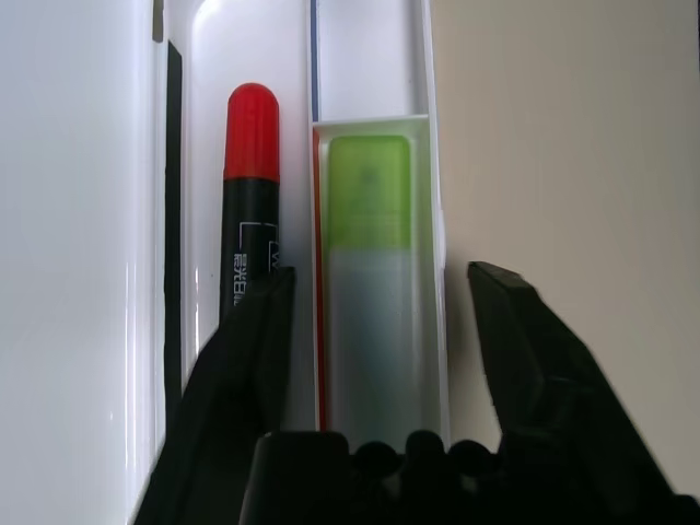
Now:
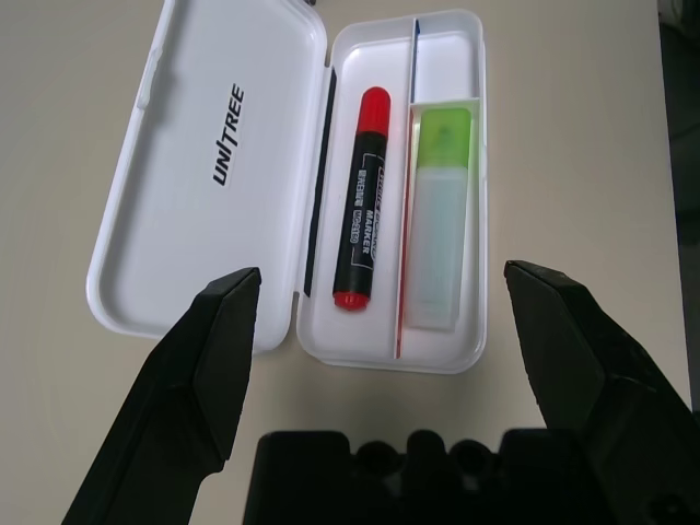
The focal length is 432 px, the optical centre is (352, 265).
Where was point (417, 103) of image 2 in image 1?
[323, 121]
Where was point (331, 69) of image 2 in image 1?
[168, 45]
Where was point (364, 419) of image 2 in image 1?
out of view
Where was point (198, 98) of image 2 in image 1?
out of view
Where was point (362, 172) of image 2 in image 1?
[240, 257]
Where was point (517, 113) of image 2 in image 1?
[482, 137]
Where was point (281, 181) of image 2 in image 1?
[99, 281]
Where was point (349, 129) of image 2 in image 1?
[213, 160]
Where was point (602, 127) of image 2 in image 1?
[606, 168]
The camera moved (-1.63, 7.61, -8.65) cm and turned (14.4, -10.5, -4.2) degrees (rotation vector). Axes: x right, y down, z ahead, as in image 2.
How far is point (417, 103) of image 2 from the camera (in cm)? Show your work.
In image 1: (323, 121)
Lens distortion: small
Corrected for the turn = (323, 121) rotated by (-14.4, 10.5, 4.2) degrees = (409, 235)
Parallax in y = 235 - 103 = 132 px
Pixels from centre = 235 - 265 = -30 px
Depth = (focal length * move down - pixels from centre * move ahead) / parallax = (432 * 7.61 - (-30) * (-8.65)) / 132 = (3287.52 - 259.5) / 132 = 3028.02 / 132 = 22.9 cm
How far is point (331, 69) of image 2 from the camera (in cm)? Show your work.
In image 1: (168, 45)
Lens distortion: small
Corrected for the turn = (168, 45) rotated by (-14.4, 10.5, 4.2) degrees = (278, 168)
Parallax in y = 168 - 69 = 99 px
Pixels from centre = 168 - 265 = -97 px
Depth = (focal length * move down - pixels from centre * move ahead) / parallax = (432 * 7.61 - (-97) * (-8.65)) / 99 = (3287.52 - 839.05) / 99 = 2448.47 / 99 = 24.7 cm
